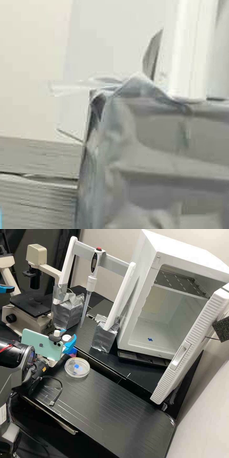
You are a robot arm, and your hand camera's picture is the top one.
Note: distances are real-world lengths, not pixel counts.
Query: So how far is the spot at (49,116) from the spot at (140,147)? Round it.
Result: About 85 cm apart.
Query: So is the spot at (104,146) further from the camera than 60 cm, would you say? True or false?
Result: false
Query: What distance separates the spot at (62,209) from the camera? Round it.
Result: The spot at (62,209) sits about 39 cm away.
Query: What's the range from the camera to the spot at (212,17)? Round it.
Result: Around 26 cm.
